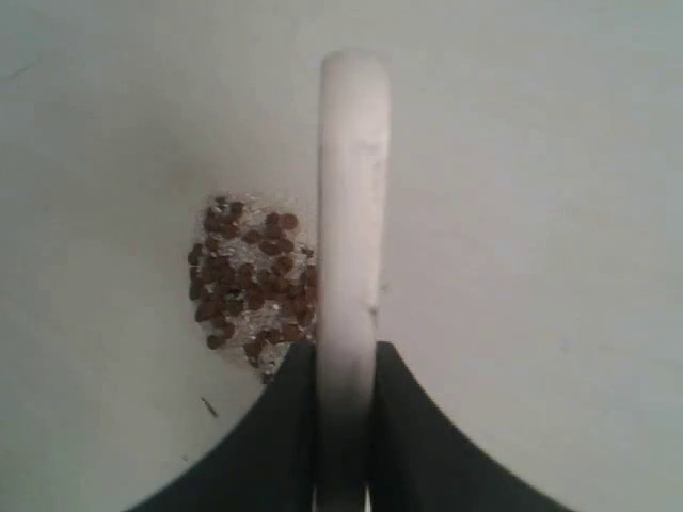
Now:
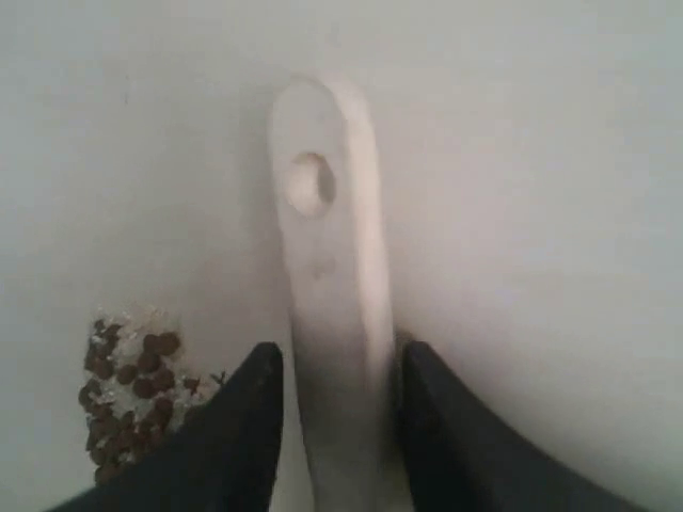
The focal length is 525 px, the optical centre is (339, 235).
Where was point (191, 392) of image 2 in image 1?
[307, 256]
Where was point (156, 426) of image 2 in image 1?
[273, 275]
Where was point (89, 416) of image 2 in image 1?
[196, 267]
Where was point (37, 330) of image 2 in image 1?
[146, 196]
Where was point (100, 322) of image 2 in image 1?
[222, 199]
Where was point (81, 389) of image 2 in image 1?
[195, 245]
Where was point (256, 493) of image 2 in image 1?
on the gripper
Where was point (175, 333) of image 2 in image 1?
[295, 215]
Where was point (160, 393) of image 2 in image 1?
[283, 253]
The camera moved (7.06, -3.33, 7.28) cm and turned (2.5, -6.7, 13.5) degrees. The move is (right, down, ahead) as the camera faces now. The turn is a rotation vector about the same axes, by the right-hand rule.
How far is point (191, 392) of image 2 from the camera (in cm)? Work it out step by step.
Match in image 1: (307, 256)
Lens distortion: small
Without the rotation = (307, 256) rotated by (-2.5, 6.7, -13.5) degrees = (376, 279)
Parallax in x = 376 - 191 = 185 px
Pixels from centre = 376 - 339 = 37 px
Depth = (focal length · move right - pixels from centre · move ahead) / parallax = (525 · 7.06 - 37 · 7.28) / 185 = (3706.5 - 269.36) / 185 = 3437.14 / 185 = 18.6 cm
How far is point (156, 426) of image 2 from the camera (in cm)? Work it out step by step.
Match in image 1: (273, 275)
Lens distortion: small
Without the rotation = (273, 275) rotated by (-2.5, 6.7, -13.5) degrees = (348, 305)
Parallax in x = 348 - 156 = 192 px
Pixels from centre = 348 - 339 = 9 px
Depth = (focal length · move right - pixels from centre · move ahead) / parallax = (525 · 7.06 - 9 · 7.28) / 192 = (3706.5 - 65.52) / 192 = 3640.98 / 192 = 19.0 cm
